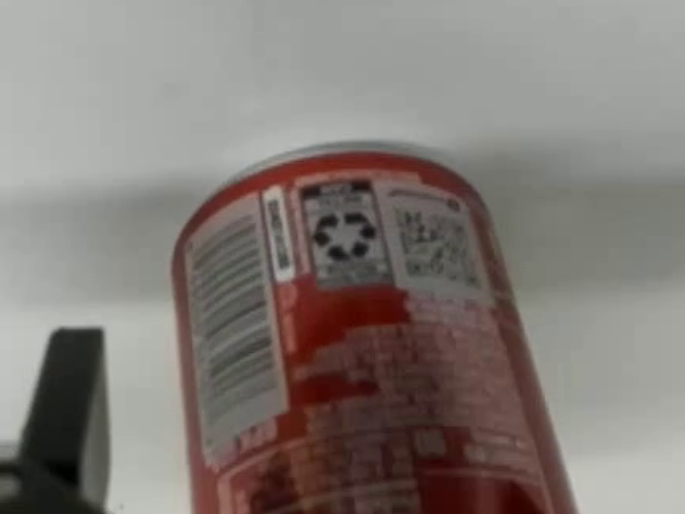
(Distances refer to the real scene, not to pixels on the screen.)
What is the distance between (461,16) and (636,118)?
0.040 meters

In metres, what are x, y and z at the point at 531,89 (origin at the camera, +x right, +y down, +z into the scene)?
(0.029, -0.026, 0.187)

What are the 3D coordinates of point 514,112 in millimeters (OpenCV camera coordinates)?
(27, -23, 191)

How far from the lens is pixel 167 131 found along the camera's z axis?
181 mm

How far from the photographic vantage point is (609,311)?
238 millimetres

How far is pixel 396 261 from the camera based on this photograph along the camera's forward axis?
178mm

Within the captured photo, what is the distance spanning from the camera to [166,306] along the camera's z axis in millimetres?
214

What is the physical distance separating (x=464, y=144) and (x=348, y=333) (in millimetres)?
43

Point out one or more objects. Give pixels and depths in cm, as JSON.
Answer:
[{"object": "red soda can", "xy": [364, 377], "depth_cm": 16.5}]

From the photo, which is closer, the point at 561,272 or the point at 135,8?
the point at 135,8

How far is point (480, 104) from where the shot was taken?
188 mm

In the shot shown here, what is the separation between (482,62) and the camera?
0.181 meters

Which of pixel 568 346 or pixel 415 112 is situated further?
pixel 568 346

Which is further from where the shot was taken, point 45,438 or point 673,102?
point 673,102

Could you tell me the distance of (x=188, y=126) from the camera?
181mm

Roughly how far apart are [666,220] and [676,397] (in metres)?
0.064

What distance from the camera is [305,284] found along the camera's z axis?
17.5cm

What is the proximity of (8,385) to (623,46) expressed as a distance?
131mm
